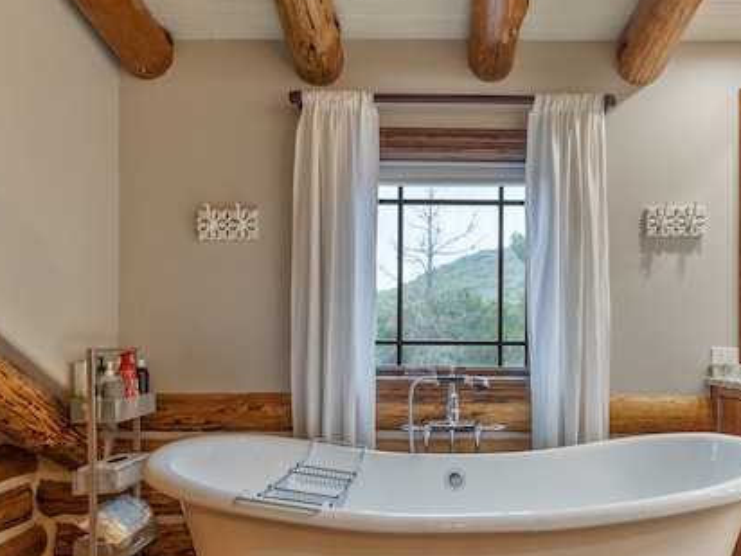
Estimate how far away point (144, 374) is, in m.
2.104
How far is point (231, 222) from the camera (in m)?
2.223
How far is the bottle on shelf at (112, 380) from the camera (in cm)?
189.8
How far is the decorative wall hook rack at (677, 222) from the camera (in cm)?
222.9
